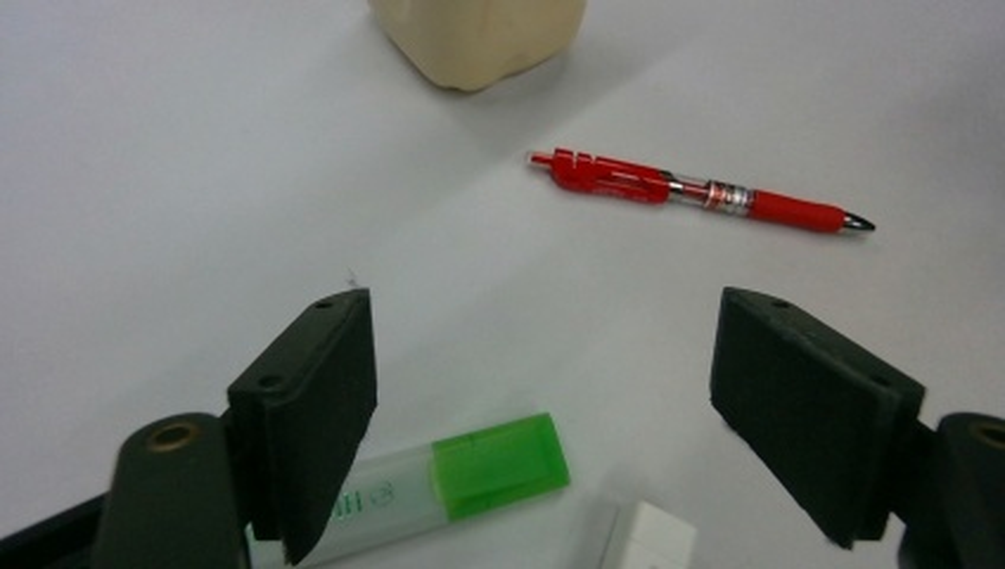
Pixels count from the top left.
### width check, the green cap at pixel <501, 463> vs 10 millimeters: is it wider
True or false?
true

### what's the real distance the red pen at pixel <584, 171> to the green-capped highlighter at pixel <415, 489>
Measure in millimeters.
137 millimeters

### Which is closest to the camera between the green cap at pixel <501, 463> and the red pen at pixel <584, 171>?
the green cap

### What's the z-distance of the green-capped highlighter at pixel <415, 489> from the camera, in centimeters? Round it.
15 centimeters

